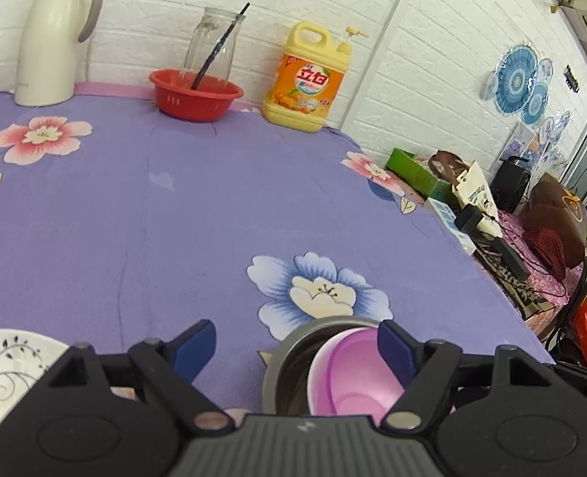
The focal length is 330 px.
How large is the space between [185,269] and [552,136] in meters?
1.87

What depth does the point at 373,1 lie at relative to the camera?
25.41 inches

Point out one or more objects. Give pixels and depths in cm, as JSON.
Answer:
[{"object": "steel bowl", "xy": [293, 358], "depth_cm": 18.8}]

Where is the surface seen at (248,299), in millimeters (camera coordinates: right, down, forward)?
(-37, 50, 268)

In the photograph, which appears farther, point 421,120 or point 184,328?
point 421,120

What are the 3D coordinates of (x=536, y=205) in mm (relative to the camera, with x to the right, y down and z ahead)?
(1027, -146, 1112)

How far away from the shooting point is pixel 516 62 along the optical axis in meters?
0.90

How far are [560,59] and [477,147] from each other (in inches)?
26.76

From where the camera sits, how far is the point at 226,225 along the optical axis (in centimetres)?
33.9

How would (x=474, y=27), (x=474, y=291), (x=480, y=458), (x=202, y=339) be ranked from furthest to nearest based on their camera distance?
(x=474, y=27), (x=474, y=291), (x=202, y=339), (x=480, y=458)

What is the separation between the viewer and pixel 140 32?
0.53m

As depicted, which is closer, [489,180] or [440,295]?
[440,295]

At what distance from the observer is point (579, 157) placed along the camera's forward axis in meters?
1.52

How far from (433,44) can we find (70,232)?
0.98 meters

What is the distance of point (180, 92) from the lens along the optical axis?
0.48 m

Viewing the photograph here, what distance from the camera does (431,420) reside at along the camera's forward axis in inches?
2.27

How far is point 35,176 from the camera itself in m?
0.28

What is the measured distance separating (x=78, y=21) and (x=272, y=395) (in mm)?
633
